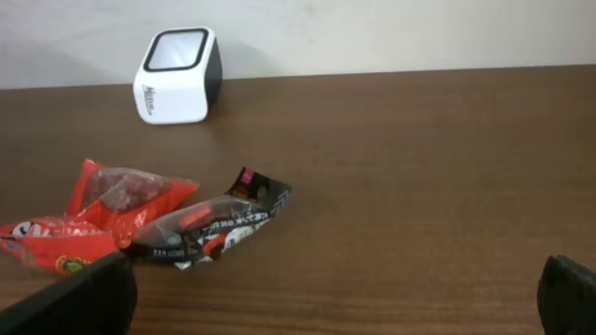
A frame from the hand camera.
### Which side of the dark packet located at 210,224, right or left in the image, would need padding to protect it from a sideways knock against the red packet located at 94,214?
Left.

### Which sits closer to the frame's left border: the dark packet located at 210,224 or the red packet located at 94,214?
The red packet.

